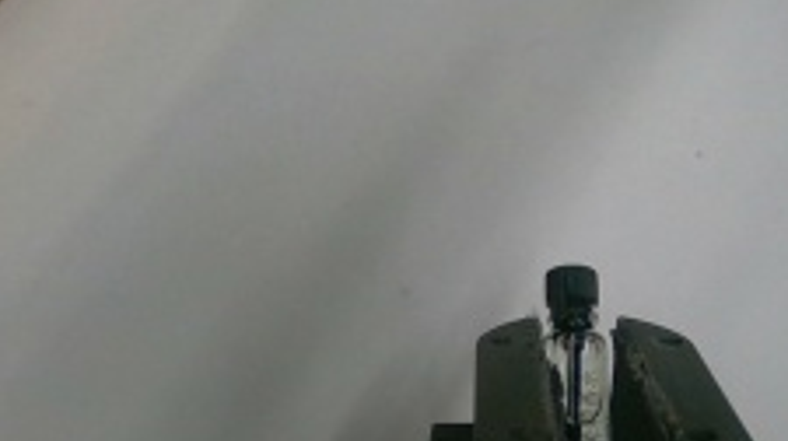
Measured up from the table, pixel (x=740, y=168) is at 0.000 metres.
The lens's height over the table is 0.142 metres.
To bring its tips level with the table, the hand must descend 0.035 metres.
